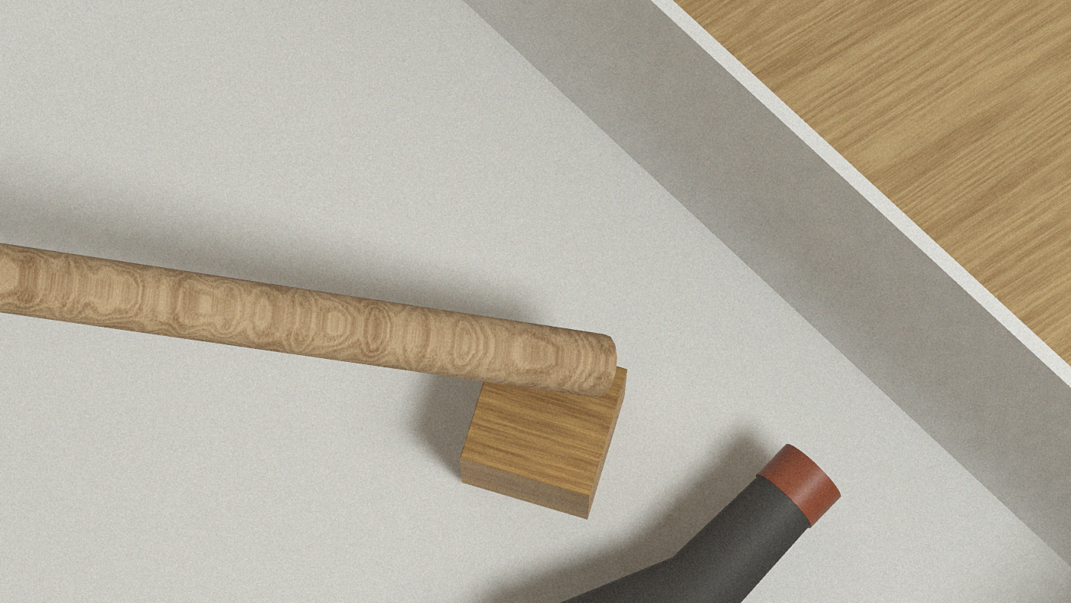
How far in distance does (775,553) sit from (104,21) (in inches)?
14.17

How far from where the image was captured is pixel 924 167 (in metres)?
1.63

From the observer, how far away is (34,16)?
1.65 m

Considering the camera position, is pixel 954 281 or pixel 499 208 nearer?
pixel 954 281

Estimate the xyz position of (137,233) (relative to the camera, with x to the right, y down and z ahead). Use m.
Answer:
(-0.163, -0.028, 1.624)

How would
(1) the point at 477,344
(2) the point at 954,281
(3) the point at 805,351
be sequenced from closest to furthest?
(2) the point at 954,281, (1) the point at 477,344, (3) the point at 805,351

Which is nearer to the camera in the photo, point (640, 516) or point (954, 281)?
point (954, 281)

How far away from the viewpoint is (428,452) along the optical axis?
5.259ft

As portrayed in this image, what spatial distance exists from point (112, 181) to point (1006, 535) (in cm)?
39.2

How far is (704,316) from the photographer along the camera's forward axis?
5.301ft

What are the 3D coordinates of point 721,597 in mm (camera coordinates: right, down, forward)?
(72, 115, 1538)

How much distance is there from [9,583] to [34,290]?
206 millimetres

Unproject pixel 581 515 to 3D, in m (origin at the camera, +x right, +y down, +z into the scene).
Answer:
(0.019, 0.086, 1.590)

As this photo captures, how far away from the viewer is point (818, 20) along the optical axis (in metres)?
1.65

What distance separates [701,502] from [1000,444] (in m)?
0.14

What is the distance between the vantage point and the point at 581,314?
161.6cm

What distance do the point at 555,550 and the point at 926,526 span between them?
0.15 meters

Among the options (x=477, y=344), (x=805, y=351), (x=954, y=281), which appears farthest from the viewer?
(x=805, y=351)

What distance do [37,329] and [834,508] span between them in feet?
1.09

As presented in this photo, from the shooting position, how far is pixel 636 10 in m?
1.45

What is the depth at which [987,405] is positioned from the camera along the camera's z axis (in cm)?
149.5

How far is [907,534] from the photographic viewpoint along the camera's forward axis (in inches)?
62.80
